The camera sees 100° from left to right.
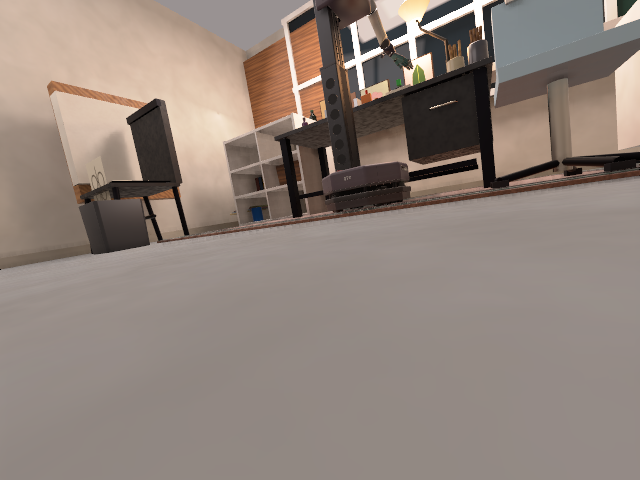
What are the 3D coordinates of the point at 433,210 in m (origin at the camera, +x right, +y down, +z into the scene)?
(0.324, -0.084, 0.771)

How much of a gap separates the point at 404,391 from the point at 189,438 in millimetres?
60

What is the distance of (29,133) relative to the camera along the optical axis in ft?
7.82

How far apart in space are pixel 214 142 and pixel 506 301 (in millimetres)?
4505

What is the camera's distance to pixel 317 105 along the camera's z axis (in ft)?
13.43

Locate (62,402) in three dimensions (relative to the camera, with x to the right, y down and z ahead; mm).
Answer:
(-95, 60, 99)

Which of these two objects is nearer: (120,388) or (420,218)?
(120,388)

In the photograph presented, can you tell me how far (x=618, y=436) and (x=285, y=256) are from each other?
1.078 ft

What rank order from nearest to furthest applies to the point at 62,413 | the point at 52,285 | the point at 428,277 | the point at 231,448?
the point at 231,448 < the point at 62,413 < the point at 428,277 < the point at 52,285

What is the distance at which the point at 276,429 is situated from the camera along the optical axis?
0.07 meters

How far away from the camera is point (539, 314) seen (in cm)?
10.6

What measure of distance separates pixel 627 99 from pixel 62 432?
263.5 centimetres

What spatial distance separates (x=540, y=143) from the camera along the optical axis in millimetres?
2977

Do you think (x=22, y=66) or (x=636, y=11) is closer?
(x=636, y=11)

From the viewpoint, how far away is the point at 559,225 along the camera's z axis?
27.1 centimetres

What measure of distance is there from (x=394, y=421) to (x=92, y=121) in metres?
3.27

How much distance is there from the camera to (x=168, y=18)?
3578 mm

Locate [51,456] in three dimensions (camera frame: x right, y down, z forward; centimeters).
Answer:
(-7.3, 5.9, 7.4)

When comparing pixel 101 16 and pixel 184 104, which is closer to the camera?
pixel 101 16

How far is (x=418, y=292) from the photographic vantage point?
15.1cm

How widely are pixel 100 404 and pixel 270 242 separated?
0.52 meters

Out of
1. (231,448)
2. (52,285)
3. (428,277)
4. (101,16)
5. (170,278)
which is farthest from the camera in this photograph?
(101,16)

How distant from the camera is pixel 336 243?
1.347 ft
